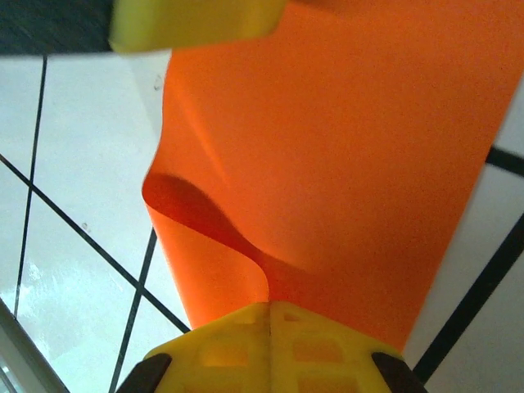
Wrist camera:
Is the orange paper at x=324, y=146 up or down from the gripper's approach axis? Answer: Shift up.
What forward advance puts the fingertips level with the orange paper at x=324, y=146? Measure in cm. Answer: 1.8 cm from the fingertips.
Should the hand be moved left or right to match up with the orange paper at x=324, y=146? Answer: right
